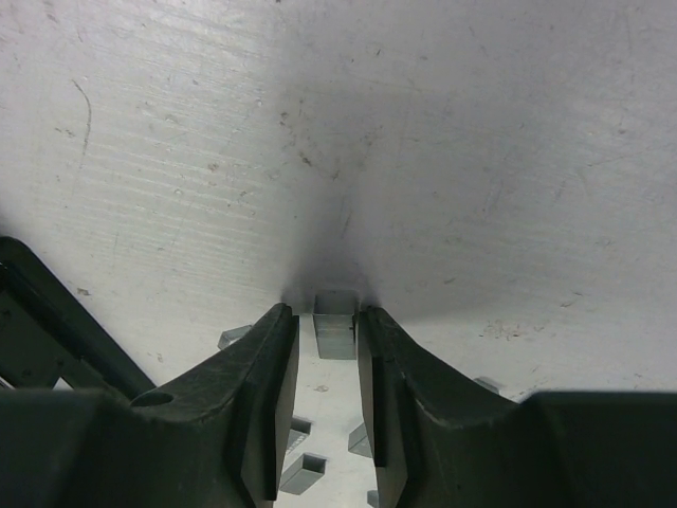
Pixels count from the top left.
- the surface at (x=397, y=247) vs the surface at (x=496, y=80) nearer: The surface at (x=496, y=80).
- depth to the surface at (x=74, y=245): 13.8 cm.
- the surface at (x=486, y=283) camera distance: 13.5 cm.
